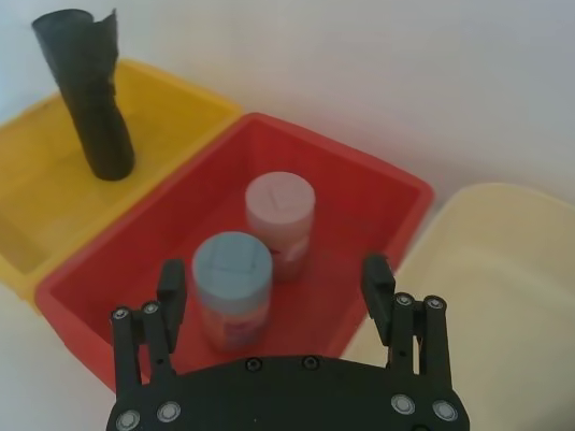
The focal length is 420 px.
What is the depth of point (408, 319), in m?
0.14
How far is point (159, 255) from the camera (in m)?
0.36
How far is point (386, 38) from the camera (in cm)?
37.0
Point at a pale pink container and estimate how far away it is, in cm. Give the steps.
Location: (281, 199)
Edges: (249, 226), (312, 226)
Span in pixels = 312 - 249 = 63 px
Physical span ≈ 4.6 cm
Depth = focal length * physical span / span in pixels = 420 * 4.6 / 63 = 30.7 cm
